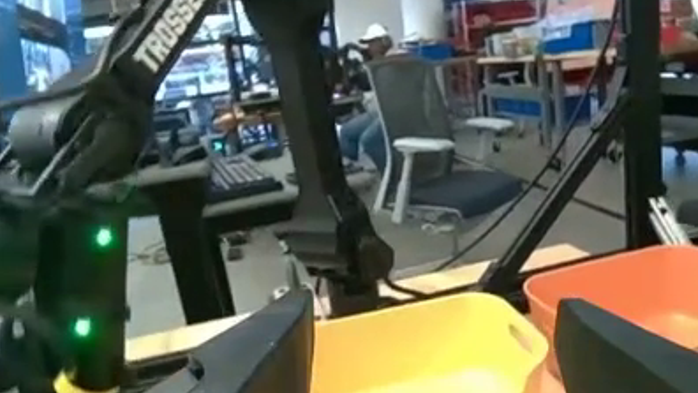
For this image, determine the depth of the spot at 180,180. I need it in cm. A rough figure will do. Around 111 centimeters.
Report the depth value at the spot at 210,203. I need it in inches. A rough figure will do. Around 45 inches.
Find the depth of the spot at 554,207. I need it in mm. Around 629 millimeters.
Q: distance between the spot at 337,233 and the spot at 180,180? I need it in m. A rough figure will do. Around 0.61 meters.
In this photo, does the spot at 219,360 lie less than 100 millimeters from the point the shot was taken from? Yes.
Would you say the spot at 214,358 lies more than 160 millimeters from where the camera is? No.
